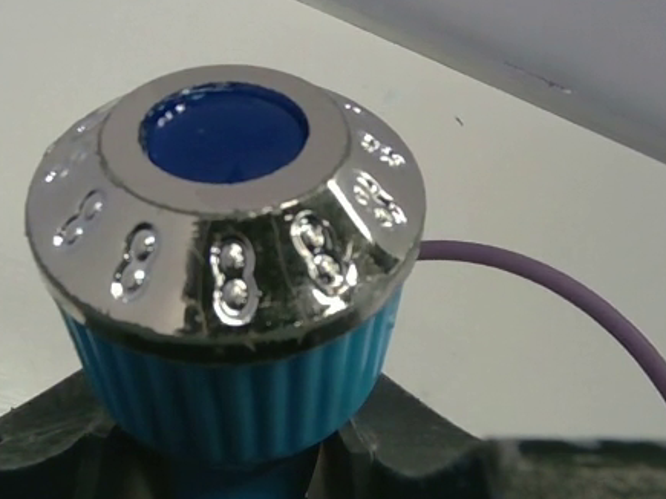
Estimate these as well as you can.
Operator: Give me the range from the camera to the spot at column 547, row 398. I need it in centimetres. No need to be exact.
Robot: 64 centimetres
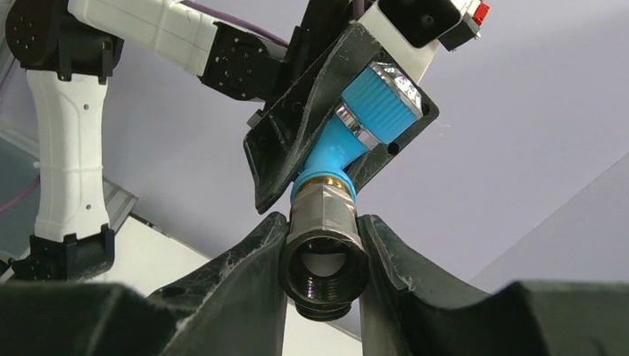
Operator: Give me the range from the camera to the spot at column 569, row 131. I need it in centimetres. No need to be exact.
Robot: 75 centimetres
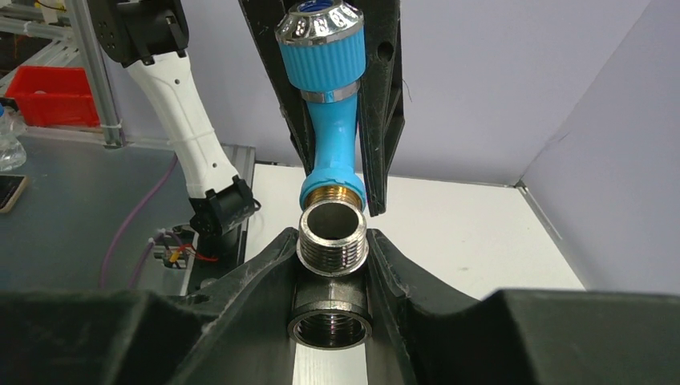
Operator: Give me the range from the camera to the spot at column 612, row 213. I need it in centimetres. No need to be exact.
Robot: 71 centimetres
